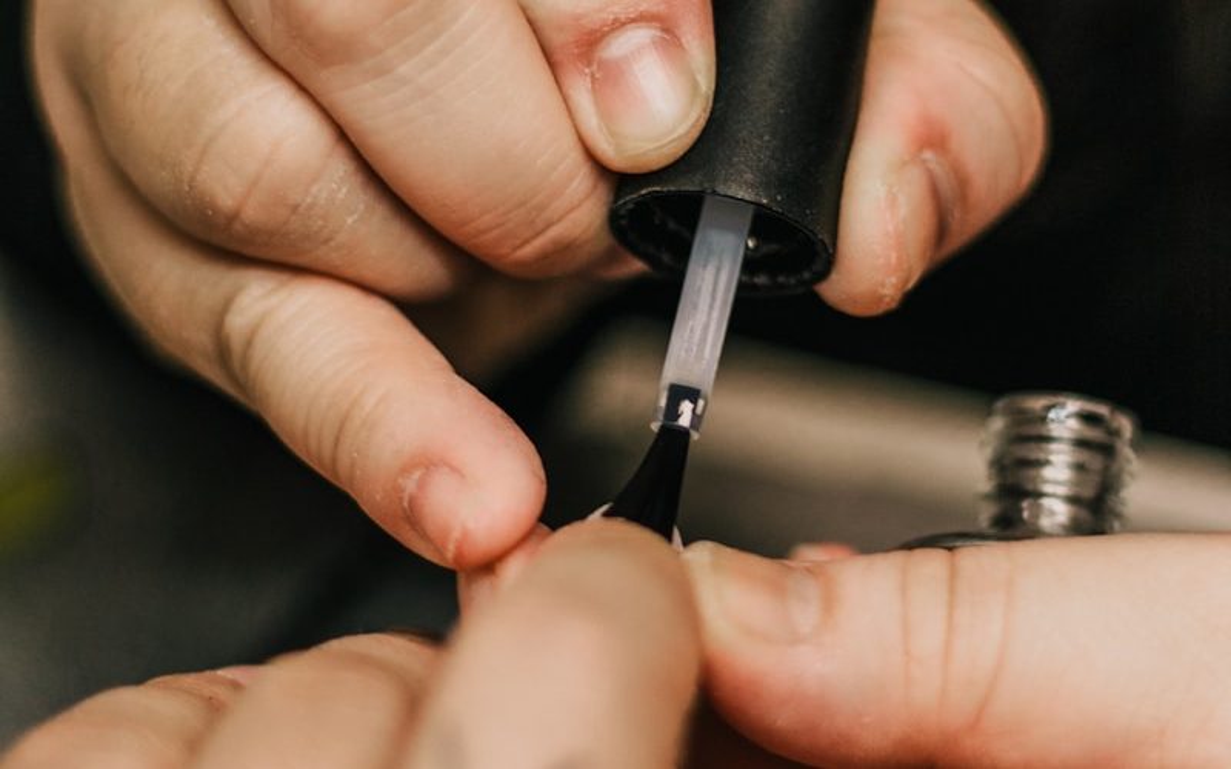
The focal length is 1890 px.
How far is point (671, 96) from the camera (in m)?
0.135
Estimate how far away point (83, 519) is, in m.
0.195
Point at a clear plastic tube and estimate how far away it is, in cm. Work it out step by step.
Position in the image: (702, 312)
Edge pixels: (677, 423), (730, 199)
Apparent span = √((730 - 677)² + (423 - 199)²) = 230 px
Actual span ≈ 1.7 cm
Depth = focal length · actual span / apparent span = 1890 · 1.7 / 230 = 14.0 cm
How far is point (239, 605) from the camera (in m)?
0.198
